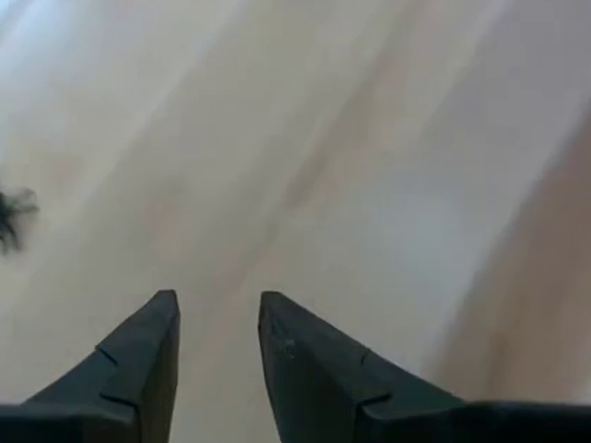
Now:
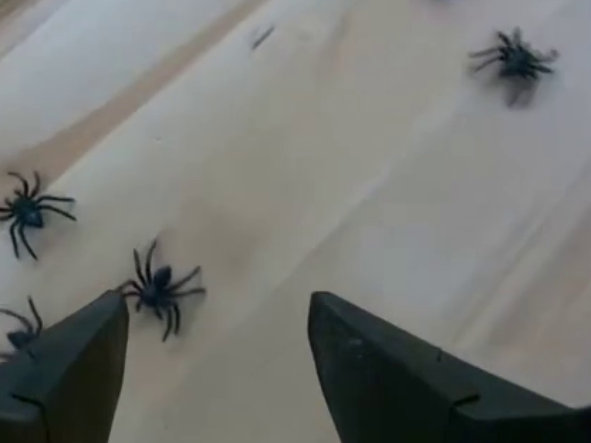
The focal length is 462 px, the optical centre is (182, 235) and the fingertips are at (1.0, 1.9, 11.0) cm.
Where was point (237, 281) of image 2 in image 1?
[61, 195]
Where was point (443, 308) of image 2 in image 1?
[238, 184]
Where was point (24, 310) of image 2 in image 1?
out of view
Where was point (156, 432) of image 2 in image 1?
[5, 330]
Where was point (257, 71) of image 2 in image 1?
[69, 16]
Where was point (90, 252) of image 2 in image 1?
out of view
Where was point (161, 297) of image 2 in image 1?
out of view
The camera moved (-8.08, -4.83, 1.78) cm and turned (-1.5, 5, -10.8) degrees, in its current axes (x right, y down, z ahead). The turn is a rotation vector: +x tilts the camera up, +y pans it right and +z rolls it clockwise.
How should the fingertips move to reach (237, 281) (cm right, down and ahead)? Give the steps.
Match in image 1: (61, 195)
Lens distortion: small
With the camera's turn undone = (61, 195) rotated by (1.5, -5, 10.8) degrees = (28, 155)
Disparity in x = 28 - 237 = -209 px
Pixels from centre = 28 - 182 = -154 px
Depth = (focal length * move right - pixels from centre * move ahead) / disparity = (462 * (-8.08) - (-154) * 1.78) / (-209) = (-3732.96 - (-274.12)) / (-209) = -3458.84 / (-209) = 16.5 cm
Right of the camera = (x - centre x) * depth / focal length = (237 - 182) * 16.5 / 462 = 2.0 cm
Down from the camera = (y - centre y) * depth / focal length = (281 - 235) * 16.5 / 462 = 1.6 cm
From the fingertips = (right, down, depth) - fingertips = (2.0, 1.6, 16.5) - (1.0, 1.9, 11.0) = (1.0, -0.3, 5.5) cm
Between the fingers? no
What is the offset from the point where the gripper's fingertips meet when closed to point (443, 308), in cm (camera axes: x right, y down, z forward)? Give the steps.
Match in image 1: (238, 184)
Lens distortion: small
With the camera's turn undone = (238, 184) rotated by (1.5, -5, 10.8) degrees = (207, 180)
Disparity in x = 207 - 443 = -236 px
Pixels from centre = 207 - 182 = 25 px
Depth = (focal length * move right - pixels from centre * move ahead) / disparity = (462 * (-8.08) - 25 * 1.78) / (-236) = (-3732.96 - 44.5) / (-236) = -3777.46 / (-236) = 16.0 cm
Right of the camera ≈ 9.2 cm
Down from the camera ≈ 2.6 cm
From the fingertips = (right, down, depth) - fingertips = (9.2, 2.6, 16.0) - (1.0, 1.9, 11.0) = (8.2, 0.7, 5.0) cm
Between the fingers? no
